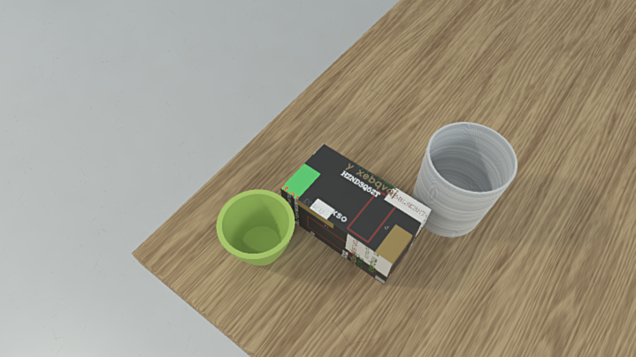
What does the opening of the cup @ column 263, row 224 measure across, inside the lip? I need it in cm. about 6 centimeters
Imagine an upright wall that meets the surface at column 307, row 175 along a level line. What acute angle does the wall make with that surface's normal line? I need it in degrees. about 0°
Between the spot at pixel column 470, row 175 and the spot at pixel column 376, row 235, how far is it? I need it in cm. about 13 centimeters
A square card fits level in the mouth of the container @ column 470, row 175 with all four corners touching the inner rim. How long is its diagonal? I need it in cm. about 7 centimeters
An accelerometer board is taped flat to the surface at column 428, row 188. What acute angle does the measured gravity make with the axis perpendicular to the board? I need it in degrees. about 88°
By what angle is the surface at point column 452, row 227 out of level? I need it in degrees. about 88°
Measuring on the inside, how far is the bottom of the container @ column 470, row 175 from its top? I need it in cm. about 8 centimeters
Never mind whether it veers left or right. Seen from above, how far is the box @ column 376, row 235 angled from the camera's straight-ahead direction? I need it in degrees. about 53°
